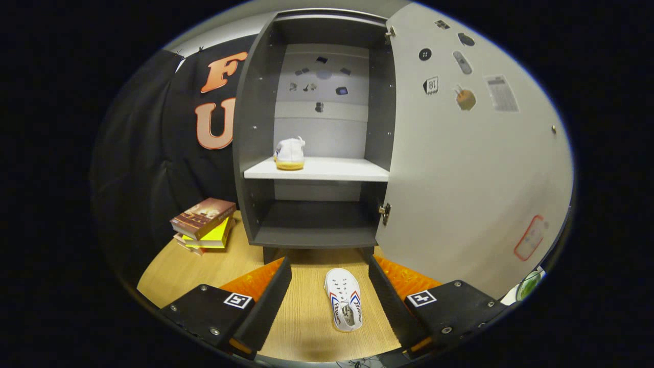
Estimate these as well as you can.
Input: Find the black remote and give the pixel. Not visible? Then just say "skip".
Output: skip
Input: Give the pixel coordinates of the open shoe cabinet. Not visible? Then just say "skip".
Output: (317, 133)
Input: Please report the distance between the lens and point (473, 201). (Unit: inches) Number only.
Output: 5.8
